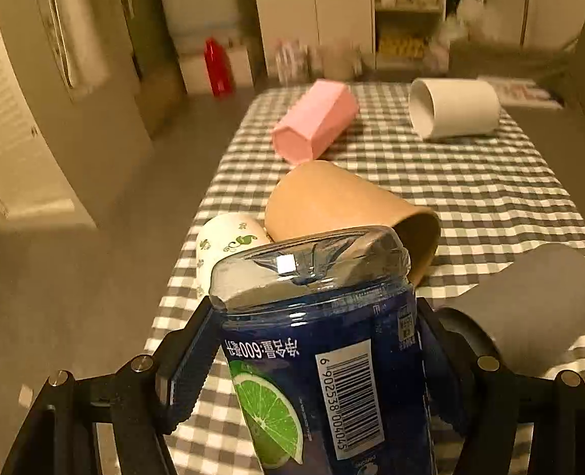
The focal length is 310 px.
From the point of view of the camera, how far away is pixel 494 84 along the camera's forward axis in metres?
0.828

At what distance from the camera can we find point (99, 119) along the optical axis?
1.061 metres

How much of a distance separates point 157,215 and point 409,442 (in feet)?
3.745

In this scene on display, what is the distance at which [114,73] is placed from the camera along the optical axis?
1.111 metres

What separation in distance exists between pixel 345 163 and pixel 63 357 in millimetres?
991

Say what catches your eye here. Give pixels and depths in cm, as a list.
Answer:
- blue plastic cup [325, 360]: 7.6 cm
- white leaf-print cup [224, 244]: 18.1 cm

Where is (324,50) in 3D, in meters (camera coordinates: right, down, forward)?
(0.163, -1.040, 1.511)

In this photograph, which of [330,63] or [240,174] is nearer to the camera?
[240,174]

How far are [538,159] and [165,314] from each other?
0.422 meters

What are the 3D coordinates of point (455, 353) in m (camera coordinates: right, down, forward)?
(0.046, 0.034, 0.075)

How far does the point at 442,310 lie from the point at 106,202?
4.401ft

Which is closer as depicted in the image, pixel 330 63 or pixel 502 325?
pixel 502 325

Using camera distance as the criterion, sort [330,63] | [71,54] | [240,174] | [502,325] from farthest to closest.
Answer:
[330,63] > [71,54] > [240,174] > [502,325]

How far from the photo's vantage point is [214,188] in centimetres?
31.1

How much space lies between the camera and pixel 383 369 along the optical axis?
0.260 ft

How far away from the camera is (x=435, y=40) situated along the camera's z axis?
157.7 centimetres

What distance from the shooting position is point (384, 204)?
15.5cm

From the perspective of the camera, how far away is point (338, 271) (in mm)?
85
